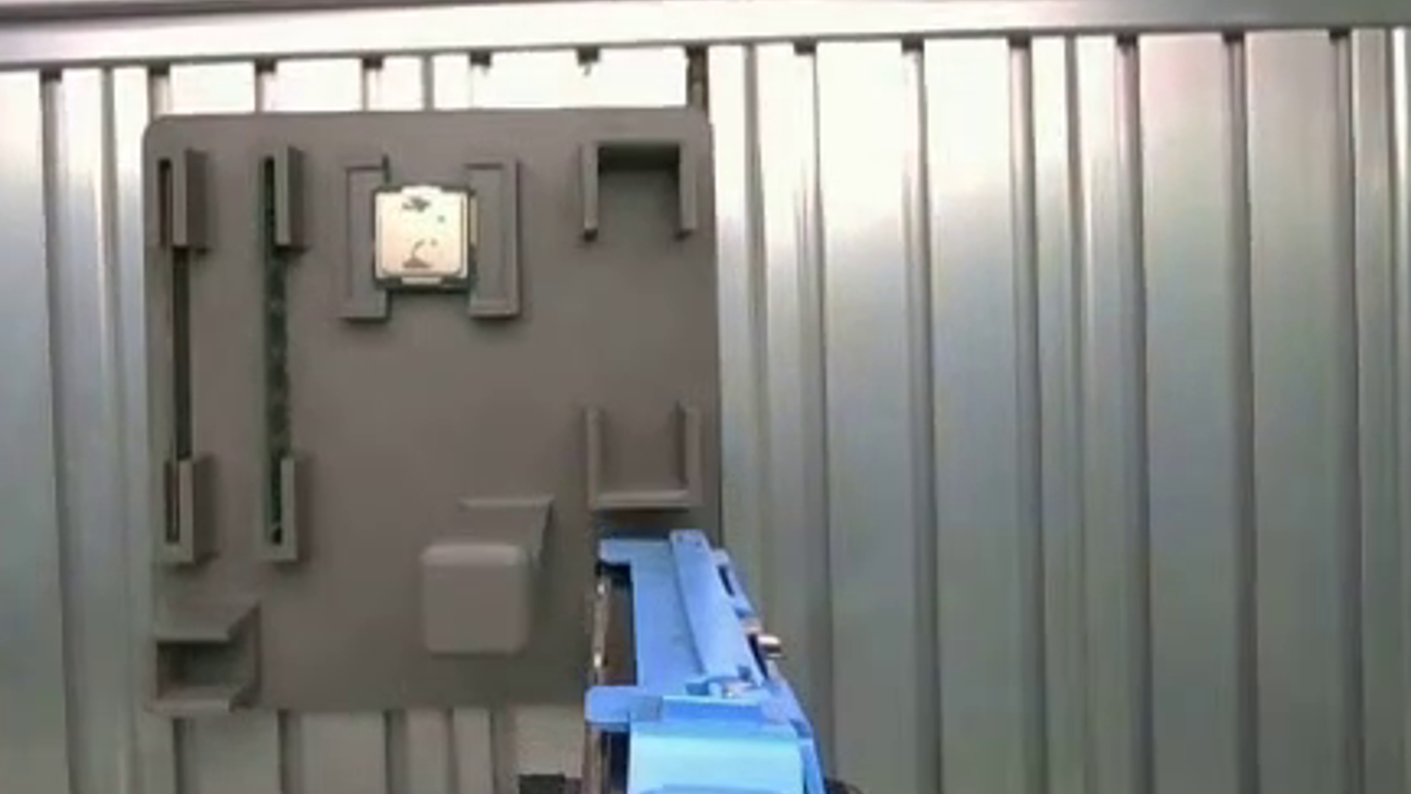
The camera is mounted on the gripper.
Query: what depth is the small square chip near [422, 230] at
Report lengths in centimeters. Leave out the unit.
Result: 45.7
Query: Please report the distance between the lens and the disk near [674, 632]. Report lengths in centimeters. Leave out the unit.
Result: 18.6
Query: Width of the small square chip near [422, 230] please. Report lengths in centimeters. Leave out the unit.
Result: 3.4
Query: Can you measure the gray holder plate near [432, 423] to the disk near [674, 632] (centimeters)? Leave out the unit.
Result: 29.4
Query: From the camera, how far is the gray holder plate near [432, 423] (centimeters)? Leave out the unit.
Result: 47.0
